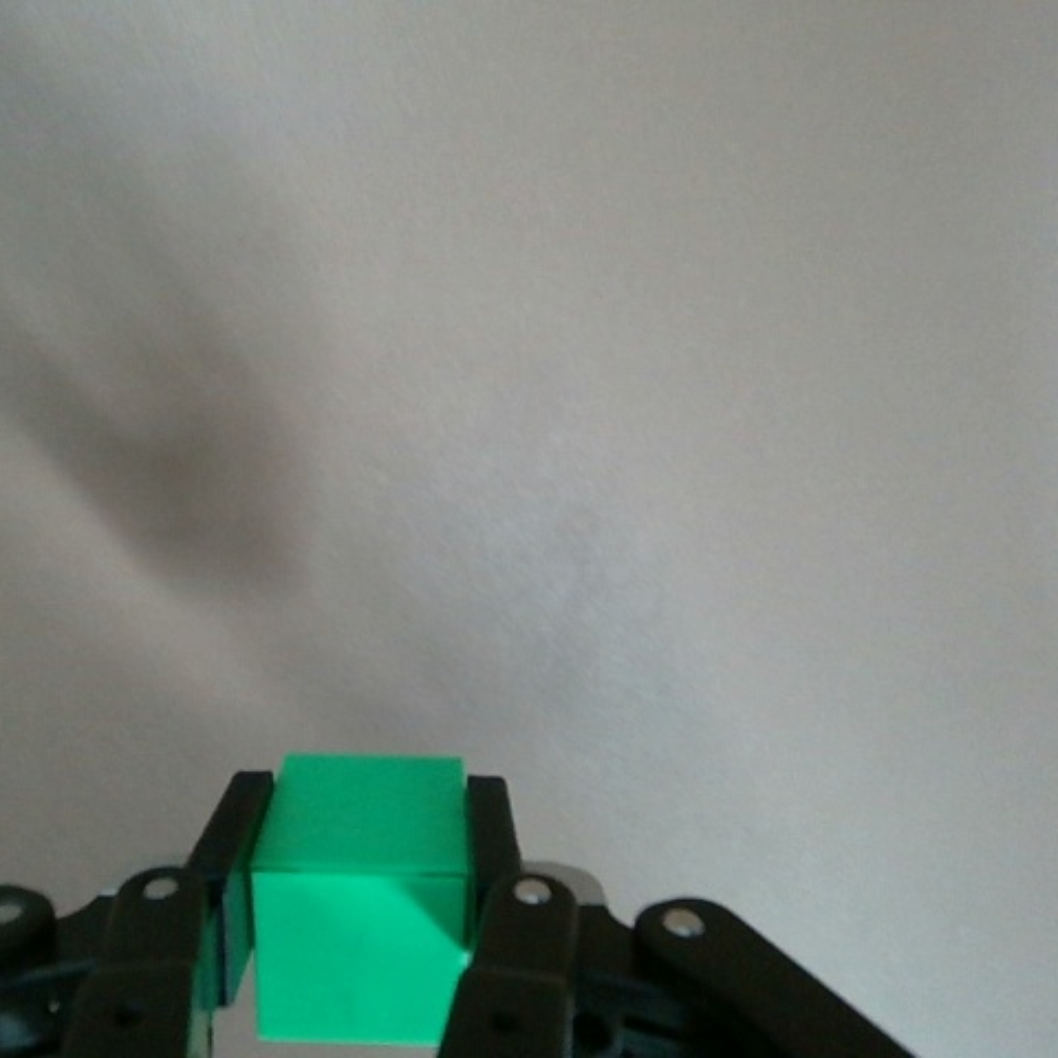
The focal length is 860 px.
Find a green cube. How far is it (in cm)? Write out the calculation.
Position in the image: (362, 871)
Opposite edges: (254, 900), (468, 900)
Size in pixels = 468 - 254 = 214 px
True size ~ 3.2 cm
Distance = focal length * true size / size in pixels = 860 * 3.2 / 214 = 12.9 cm
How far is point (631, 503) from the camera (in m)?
0.247
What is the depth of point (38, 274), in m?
0.193
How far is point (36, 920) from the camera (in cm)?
10.9
